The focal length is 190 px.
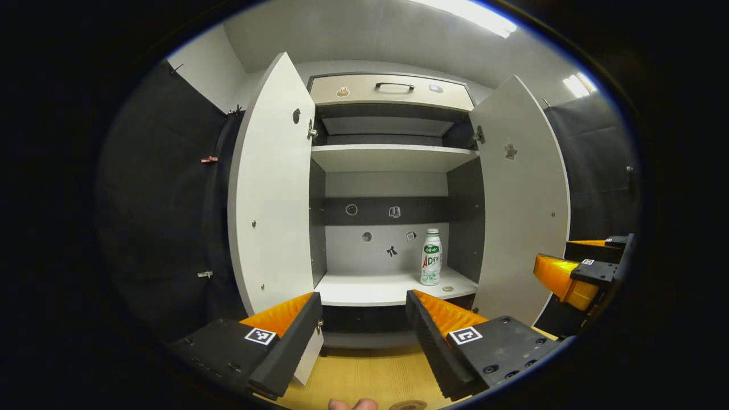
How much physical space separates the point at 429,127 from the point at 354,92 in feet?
1.061

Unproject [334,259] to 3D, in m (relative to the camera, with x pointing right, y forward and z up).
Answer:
(-0.111, 0.676, -0.227)

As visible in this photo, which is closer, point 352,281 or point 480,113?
point 480,113

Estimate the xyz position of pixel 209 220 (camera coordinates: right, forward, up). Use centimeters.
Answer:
(-81.5, 70.8, -7.3)

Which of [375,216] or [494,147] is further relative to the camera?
[375,216]

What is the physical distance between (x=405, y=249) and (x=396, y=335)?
1.243ft

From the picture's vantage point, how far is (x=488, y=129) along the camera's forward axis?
0.360 m

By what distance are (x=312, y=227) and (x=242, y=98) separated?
126.3 centimetres

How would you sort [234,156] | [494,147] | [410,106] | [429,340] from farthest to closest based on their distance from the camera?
1. [410,106]
2. [494,147]
3. [234,156]
4. [429,340]

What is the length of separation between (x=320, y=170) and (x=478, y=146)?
521 mm

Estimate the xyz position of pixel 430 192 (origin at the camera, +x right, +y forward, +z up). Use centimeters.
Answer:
(27.2, 69.5, 7.0)

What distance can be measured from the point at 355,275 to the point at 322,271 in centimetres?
12.1

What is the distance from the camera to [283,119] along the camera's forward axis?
0.864 ft

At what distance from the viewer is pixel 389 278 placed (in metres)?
0.589

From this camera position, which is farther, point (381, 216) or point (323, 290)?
point (381, 216)

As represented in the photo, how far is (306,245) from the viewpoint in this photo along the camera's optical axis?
0.394 metres

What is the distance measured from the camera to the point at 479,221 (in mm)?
462

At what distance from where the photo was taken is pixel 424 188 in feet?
2.282

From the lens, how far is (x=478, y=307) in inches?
15.06

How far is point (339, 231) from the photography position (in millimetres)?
680

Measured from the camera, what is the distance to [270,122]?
22.1cm

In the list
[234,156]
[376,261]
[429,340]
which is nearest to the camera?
[429,340]

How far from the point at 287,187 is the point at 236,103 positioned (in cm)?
123.9
